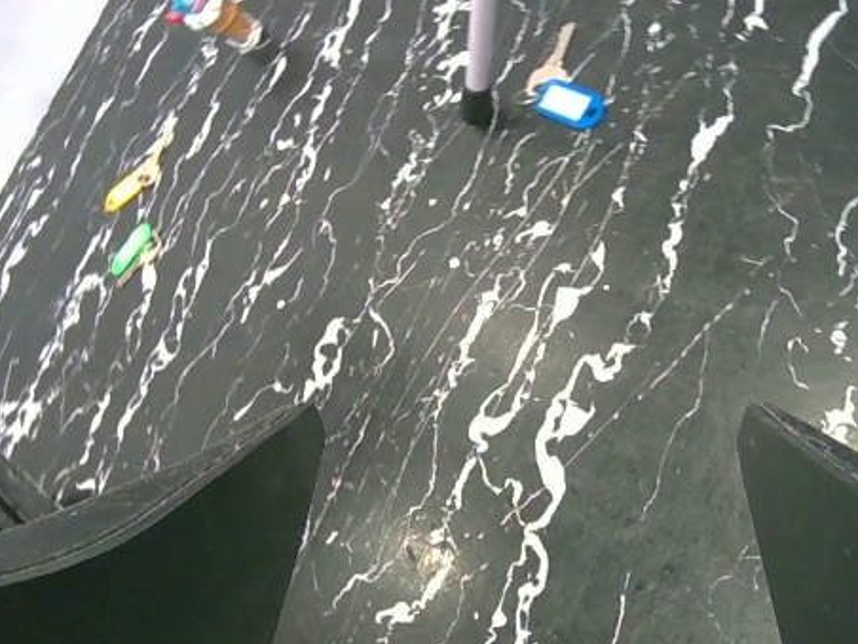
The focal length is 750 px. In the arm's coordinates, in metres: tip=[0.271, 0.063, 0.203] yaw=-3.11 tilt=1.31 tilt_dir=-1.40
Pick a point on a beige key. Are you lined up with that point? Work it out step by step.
Beige key: pixel (555, 69)
Going straight down, the gripper lands at: (749, 538)
Gap right in the image: about -0.081 m
Gap up in the image: about 0.273 m
Image right, in the arm's axes = (cos(yaw), sin(yaw)) = (cos(-3.11), sin(-3.11)) = (-1.000, -0.032)
Image up, in the arm's axes = (-sin(yaw), cos(yaw)) = (0.032, -1.000)
Move = gap right * image right + gap up * image up = -0.081 * (-1.000, -0.032) + 0.273 * (0.032, -1.000) = (0.090, -0.270) m
Target = tip + move = (0.271, 0.063) + (0.090, -0.270) = (0.361, -0.207) m
Distance to move = sqrt(0.090^2 + (-0.270)^2) = 0.285 m
Lined up (within 0.02 m)? 0.285 >= 0.02, so no
